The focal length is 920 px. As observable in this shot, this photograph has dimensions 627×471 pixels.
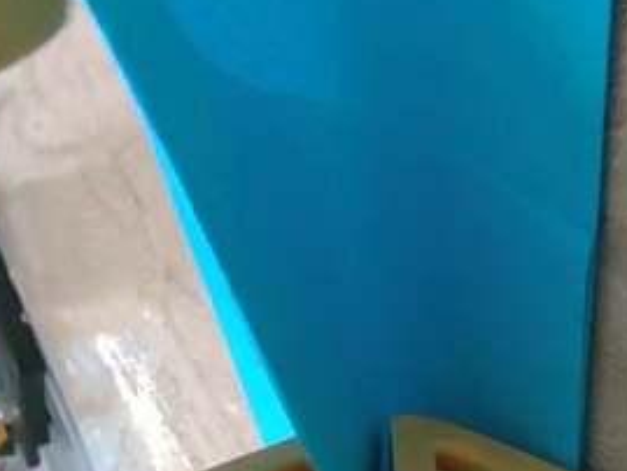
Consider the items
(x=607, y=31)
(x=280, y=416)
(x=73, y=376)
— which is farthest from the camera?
(x=73, y=376)

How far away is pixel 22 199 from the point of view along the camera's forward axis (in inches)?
12.26

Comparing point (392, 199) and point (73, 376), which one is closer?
point (392, 199)

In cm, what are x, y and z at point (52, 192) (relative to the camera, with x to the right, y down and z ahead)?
(-7.3, -1.3, 26.3)

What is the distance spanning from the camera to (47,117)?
0.245 metres

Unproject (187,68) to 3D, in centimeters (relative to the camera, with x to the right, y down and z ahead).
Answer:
(-0.9, -1.2, 6.4)

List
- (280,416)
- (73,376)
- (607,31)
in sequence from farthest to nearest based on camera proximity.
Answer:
(73,376)
(280,416)
(607,31)

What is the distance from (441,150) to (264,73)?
16mm

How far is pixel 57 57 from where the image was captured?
0.712ft

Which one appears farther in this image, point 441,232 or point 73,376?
point 73,376

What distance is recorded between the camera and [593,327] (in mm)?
75

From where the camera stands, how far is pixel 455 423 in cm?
8.6

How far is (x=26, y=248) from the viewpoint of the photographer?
326mm

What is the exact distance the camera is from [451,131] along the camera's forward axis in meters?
0.072

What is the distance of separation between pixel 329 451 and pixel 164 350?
122 mm

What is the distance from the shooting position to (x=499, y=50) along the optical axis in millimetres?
67

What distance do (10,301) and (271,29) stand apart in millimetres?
342

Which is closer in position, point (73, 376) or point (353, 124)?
point (353, 124)

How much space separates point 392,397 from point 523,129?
0.097ft

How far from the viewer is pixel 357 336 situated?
8.0 cm

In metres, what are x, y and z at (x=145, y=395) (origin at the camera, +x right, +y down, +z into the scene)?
(-0.038, 0.036, 0.221)
